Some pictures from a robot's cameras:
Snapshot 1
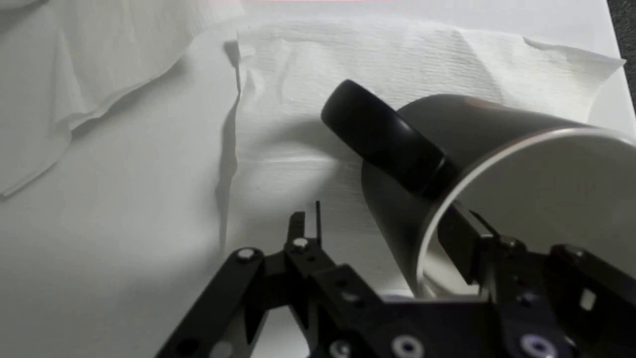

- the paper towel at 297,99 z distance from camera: 6.8 inches
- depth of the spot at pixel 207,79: 6.6 inches
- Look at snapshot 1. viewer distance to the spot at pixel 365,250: 8.4 inches
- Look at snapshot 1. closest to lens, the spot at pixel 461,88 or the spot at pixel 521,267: the spot at pixel 521,267
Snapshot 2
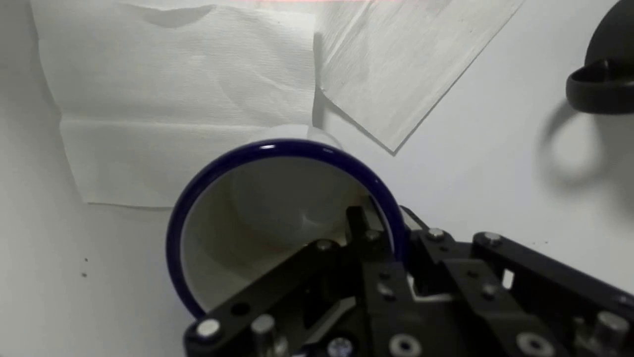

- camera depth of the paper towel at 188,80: 9.8 inches
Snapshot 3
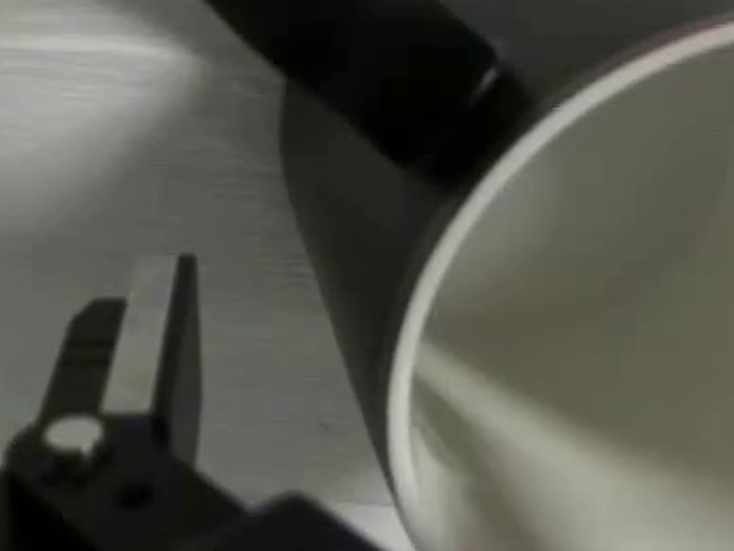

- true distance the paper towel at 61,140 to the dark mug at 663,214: 4.3 inches
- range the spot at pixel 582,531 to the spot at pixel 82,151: 3.9 inches
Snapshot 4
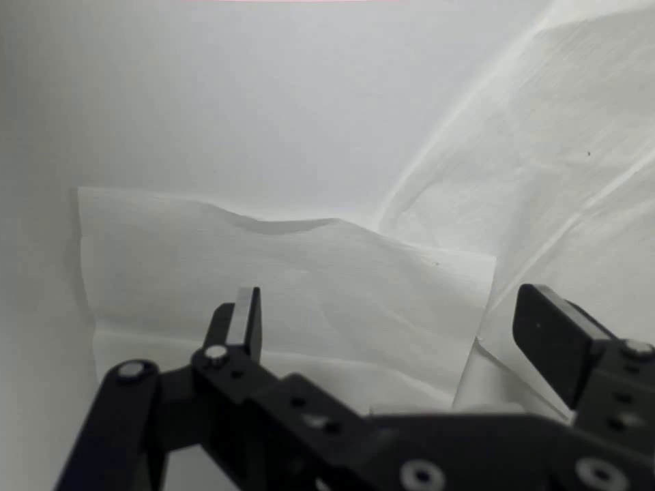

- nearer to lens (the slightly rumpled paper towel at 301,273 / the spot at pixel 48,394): the slightly rumpled paper towel at 301,273
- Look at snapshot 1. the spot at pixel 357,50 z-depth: 6.6 inches
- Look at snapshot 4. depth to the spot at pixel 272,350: 9.8 inches
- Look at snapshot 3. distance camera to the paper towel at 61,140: 8.3 inches
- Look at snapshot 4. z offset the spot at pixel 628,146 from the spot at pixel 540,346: 1.9 inches
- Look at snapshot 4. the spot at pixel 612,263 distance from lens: 8.6 inches
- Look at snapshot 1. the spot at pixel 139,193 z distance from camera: 7.4 inches
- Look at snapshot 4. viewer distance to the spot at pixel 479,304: 8.9 inches
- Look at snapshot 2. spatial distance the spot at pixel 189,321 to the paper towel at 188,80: 9.4 inches
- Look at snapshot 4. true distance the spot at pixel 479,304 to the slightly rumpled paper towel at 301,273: 3.4 inches
